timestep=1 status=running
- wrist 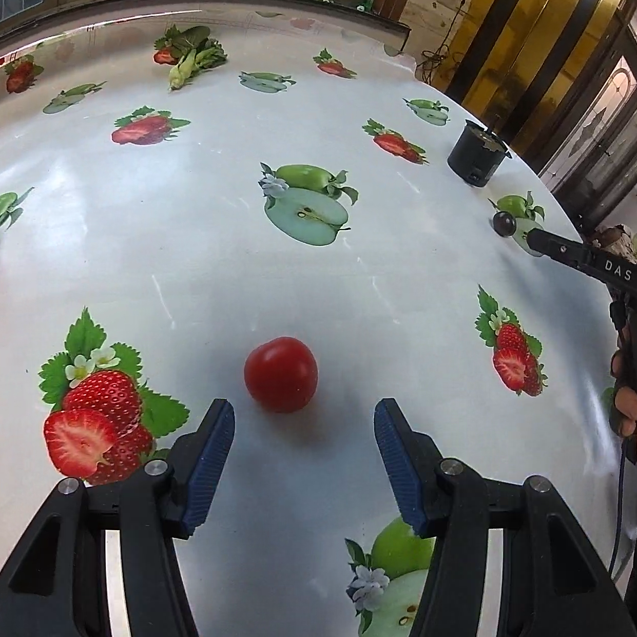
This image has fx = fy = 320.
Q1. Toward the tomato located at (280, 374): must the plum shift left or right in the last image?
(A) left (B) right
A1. (A)

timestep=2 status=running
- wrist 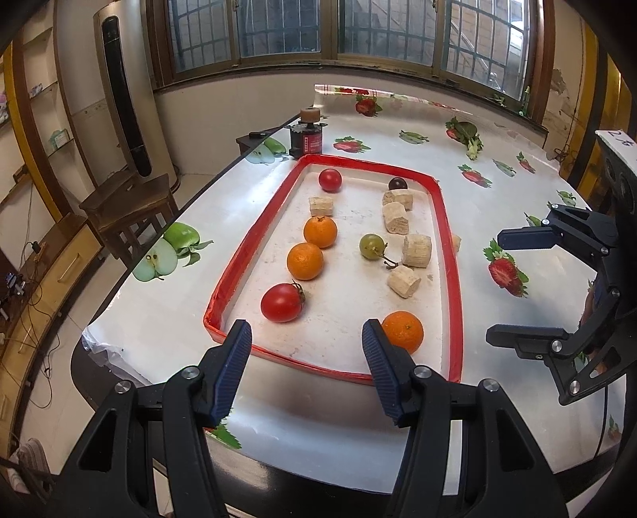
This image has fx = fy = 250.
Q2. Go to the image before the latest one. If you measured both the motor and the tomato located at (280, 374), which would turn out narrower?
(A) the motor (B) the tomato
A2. (B)

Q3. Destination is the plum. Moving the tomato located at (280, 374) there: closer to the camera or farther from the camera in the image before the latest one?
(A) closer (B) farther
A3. (B)

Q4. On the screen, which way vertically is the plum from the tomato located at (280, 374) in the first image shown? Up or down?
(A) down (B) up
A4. (B)

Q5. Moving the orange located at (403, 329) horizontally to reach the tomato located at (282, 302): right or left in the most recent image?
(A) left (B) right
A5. (A)

